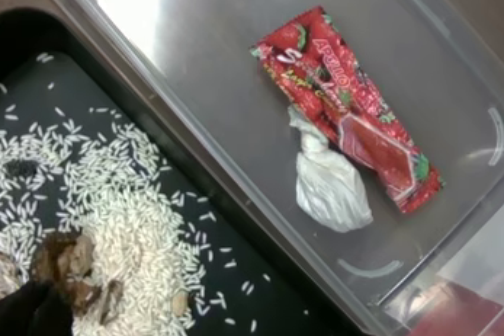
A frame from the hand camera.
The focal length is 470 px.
Operator: Give the true size of the red wrapper along its longest axis. No need to be exact.
Robot: around 134 mm
Operator: At what distance from the camera does the red wrapper appear? No need to be exact.
Robot: 280 mm.
